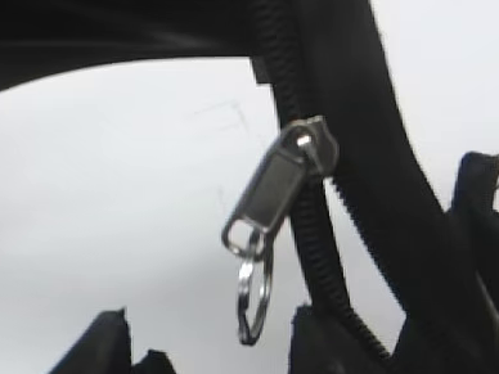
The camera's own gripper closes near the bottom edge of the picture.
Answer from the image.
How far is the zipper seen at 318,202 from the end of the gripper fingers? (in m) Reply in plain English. Around 0.037 meters to the zipper seen at 318,202.
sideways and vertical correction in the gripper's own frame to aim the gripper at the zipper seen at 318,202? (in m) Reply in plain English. You'd move 0.020 meters to the right and 0.029 meters up.
